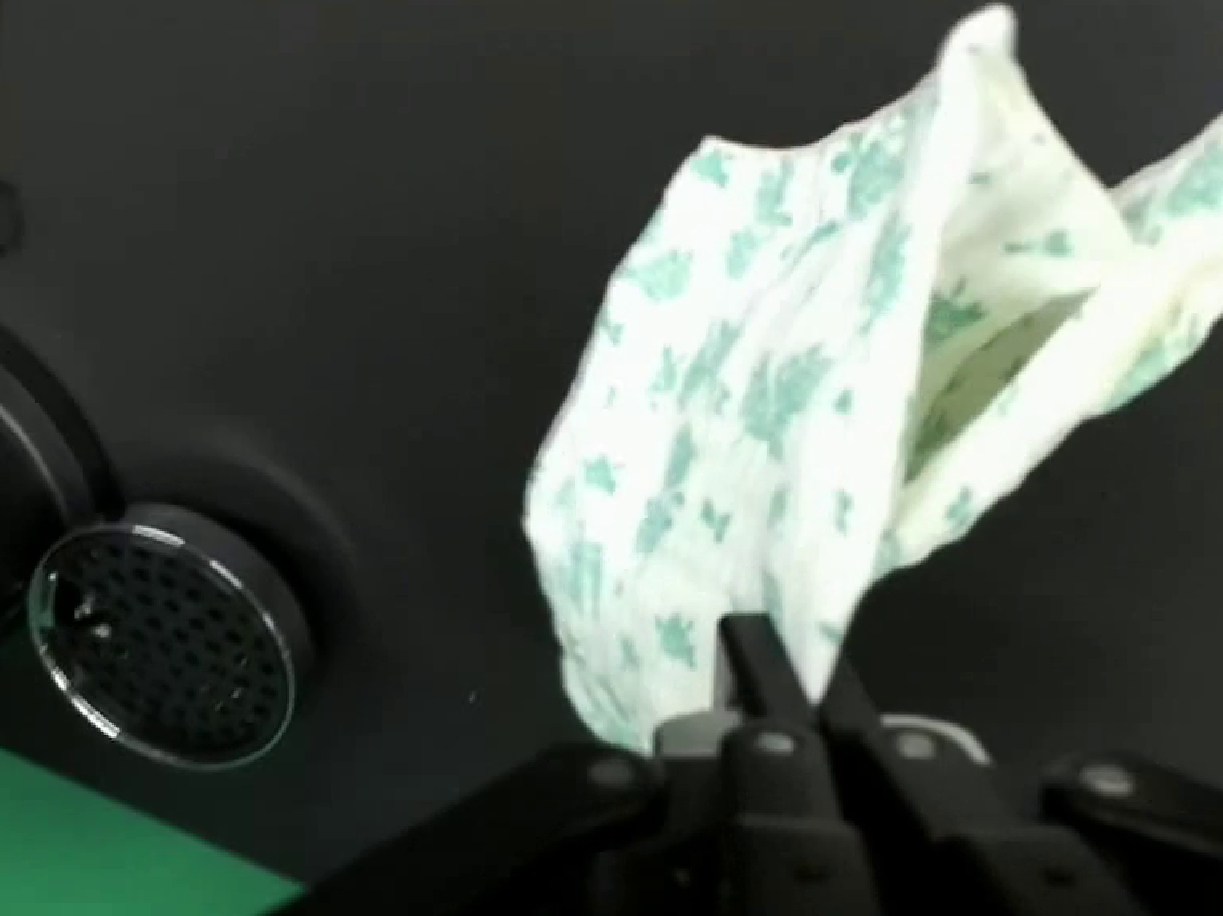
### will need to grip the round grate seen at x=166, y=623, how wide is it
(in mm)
87mm

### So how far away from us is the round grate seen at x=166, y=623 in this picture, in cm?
36.0cm

